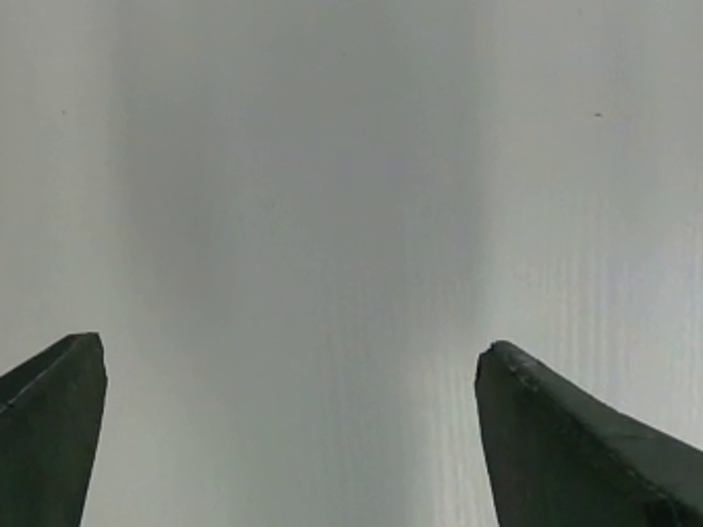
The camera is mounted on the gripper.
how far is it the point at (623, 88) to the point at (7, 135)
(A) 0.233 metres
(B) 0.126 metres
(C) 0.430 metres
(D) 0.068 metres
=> A
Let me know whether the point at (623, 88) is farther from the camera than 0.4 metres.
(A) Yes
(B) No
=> B
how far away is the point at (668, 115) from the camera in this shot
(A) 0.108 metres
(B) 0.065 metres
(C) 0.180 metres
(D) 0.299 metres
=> D
